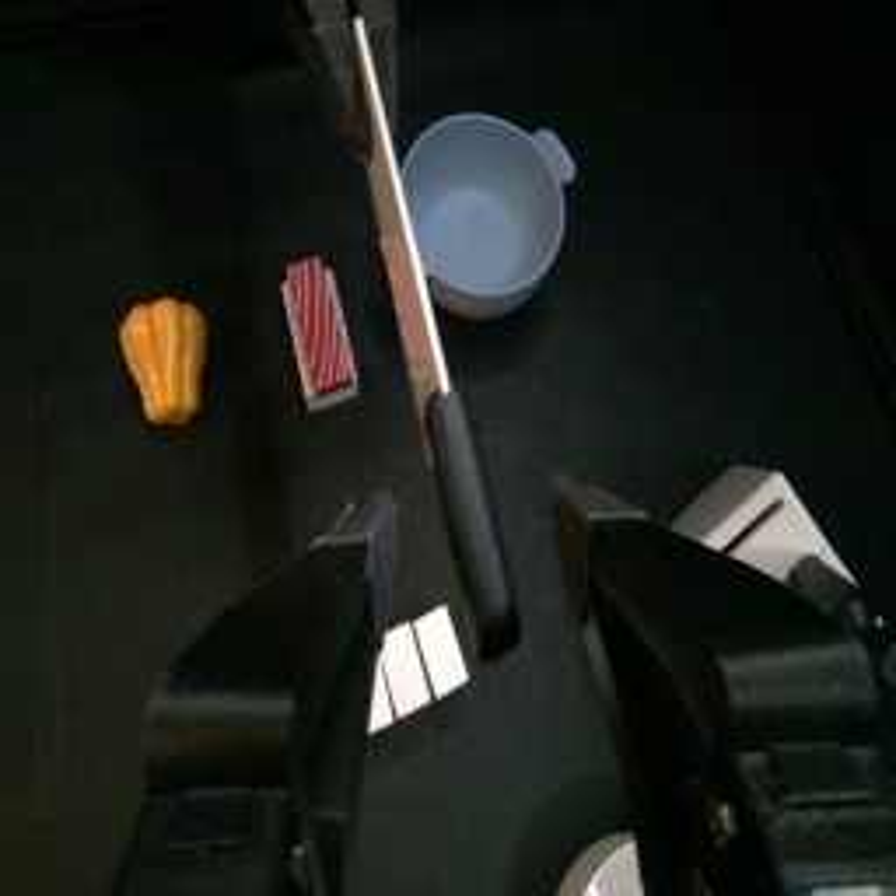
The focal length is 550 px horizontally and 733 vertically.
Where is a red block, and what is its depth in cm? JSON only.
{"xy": [323, 327], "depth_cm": 44.6}
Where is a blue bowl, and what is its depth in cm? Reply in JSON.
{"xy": [488, 211], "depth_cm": 52.1}
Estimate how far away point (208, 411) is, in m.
0.45
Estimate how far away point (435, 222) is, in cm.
51.1
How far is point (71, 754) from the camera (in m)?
0.37
